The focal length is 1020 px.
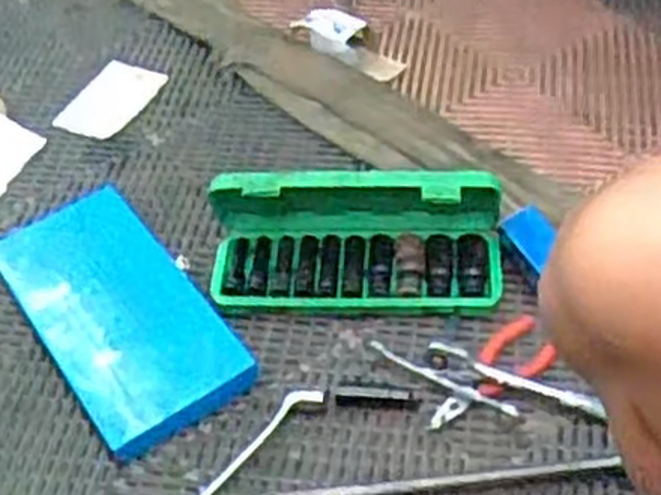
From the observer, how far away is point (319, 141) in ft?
4.098

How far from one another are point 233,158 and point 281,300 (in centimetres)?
28.7

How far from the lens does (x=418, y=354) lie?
0.995m

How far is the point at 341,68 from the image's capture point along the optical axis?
1329 millimetres

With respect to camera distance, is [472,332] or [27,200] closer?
[472,332]

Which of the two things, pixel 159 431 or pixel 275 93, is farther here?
pixel 275 93

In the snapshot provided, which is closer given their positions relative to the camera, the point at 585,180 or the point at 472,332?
the point at 472,332

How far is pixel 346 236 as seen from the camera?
107.3 cm

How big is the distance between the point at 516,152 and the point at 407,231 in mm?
211

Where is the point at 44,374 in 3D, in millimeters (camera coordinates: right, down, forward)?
(-281, 125, 1014)

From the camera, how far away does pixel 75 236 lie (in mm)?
1124

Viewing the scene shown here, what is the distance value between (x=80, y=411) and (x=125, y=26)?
0.656 metres

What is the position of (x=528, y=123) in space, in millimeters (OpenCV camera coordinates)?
(238, -149, 1219)

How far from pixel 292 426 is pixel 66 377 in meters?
0.231

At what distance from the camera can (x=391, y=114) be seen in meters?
1.231

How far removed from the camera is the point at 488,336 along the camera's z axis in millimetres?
1009

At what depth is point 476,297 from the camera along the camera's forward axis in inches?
40.16

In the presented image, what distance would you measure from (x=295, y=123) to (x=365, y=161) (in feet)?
0.346

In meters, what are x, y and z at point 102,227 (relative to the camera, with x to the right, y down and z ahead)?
(-0.250, -0.022, 1.126)

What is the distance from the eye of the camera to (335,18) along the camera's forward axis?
4.437ft

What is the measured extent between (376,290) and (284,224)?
12.5 cm

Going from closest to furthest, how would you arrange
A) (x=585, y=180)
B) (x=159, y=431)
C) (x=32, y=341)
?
1. (x=159, y=431)
2. (x=32, y=341)
3. (x=585, y=180)

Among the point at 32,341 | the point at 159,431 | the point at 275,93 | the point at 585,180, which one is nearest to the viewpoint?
the point at 159,431
